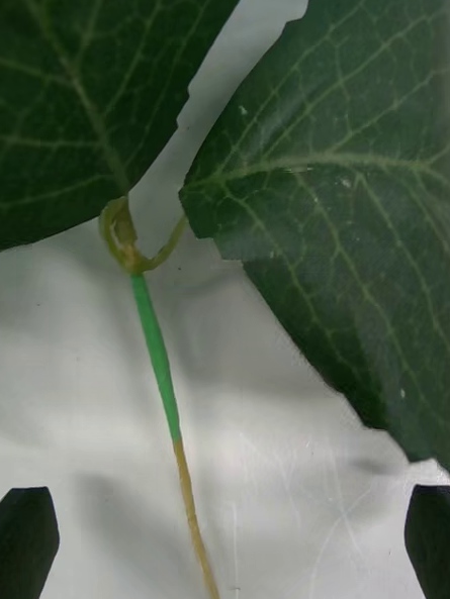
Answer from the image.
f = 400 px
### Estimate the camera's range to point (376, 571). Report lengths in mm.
121 mm

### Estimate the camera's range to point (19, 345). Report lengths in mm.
112 mm

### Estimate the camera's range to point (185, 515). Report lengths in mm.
121 mm

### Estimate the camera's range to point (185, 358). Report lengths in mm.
109 mm

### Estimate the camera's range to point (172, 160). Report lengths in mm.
95 mm

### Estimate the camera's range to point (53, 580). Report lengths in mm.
132 mm

